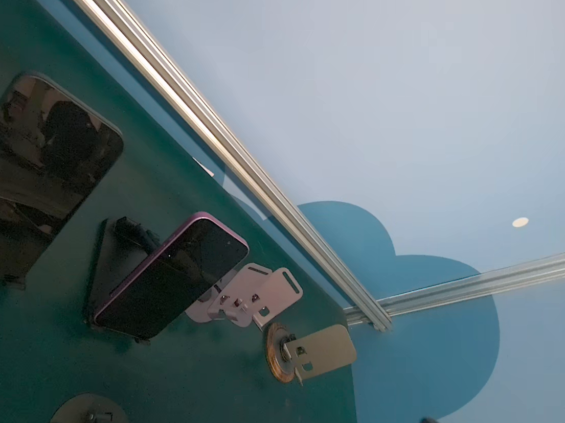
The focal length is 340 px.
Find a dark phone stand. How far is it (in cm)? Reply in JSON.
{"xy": [128, 240], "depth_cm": 38.4}
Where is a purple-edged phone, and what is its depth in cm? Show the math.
Position in the image: (203, 249)
Edge pixels: (115, 331), (228, 227)
Apparent size = √((228 - 115)² + (331 - 227)²) = 154 px
Physical size ≈ 14.4 cm
Depth = focal length × physical size / apparent size = 340 × 14.4 / 154 = 31.8 cm
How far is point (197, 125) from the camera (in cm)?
46.0
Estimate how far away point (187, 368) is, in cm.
41.0
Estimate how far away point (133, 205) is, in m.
0.417
